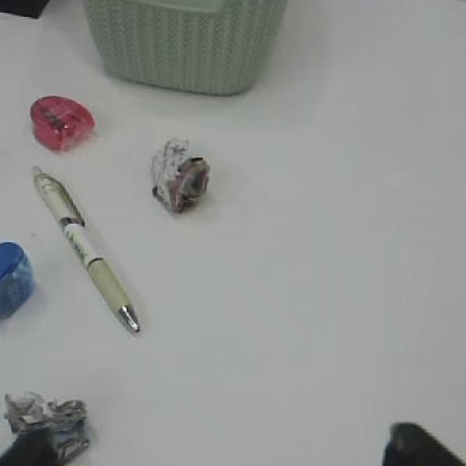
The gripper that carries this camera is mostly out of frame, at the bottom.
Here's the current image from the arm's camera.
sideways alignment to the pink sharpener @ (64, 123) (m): 0.10 to the left
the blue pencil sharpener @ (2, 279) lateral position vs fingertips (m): 0.11 to the left
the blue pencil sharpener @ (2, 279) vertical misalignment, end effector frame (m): 0.07 down
